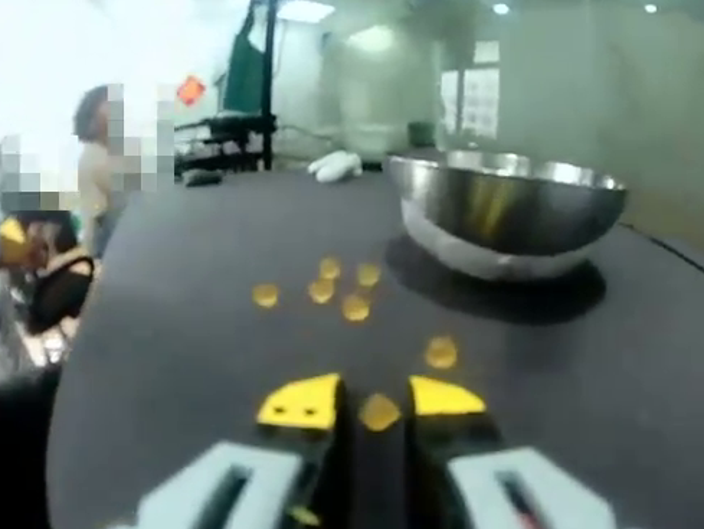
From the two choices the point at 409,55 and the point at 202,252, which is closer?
the point at 202,252

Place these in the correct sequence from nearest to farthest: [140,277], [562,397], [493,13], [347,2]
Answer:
[562,397] < [140,277] < [493,13] < [347,2]

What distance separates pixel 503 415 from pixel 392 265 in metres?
0.156

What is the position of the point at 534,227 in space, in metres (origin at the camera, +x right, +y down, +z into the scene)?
(0.095, -0.018, 0.136)

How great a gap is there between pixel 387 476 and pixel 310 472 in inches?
1.67

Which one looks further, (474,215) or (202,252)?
(202,252)

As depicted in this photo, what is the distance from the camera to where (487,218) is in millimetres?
147

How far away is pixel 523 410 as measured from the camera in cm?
10.8

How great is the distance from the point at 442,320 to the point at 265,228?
9.19 inches

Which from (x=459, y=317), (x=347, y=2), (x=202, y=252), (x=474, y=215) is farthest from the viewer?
(x=347, y=2)

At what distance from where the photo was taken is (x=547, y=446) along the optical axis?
0.287ft

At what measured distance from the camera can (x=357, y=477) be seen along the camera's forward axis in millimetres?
88

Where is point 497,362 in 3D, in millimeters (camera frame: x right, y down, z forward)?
(74, 52, 138)

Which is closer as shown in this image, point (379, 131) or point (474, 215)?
point (474, 215)

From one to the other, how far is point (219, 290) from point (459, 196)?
0.173 metres

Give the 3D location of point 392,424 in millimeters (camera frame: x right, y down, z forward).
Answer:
(15, 65, 110)

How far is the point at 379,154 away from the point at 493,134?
1.435ft

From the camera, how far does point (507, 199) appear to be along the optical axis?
5.28 inches

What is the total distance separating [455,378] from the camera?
0.433 ft

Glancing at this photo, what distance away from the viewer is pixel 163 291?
0.655ft

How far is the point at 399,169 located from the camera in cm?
18.2

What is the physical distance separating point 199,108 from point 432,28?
109.13 inches

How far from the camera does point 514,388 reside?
12.0 centimetres
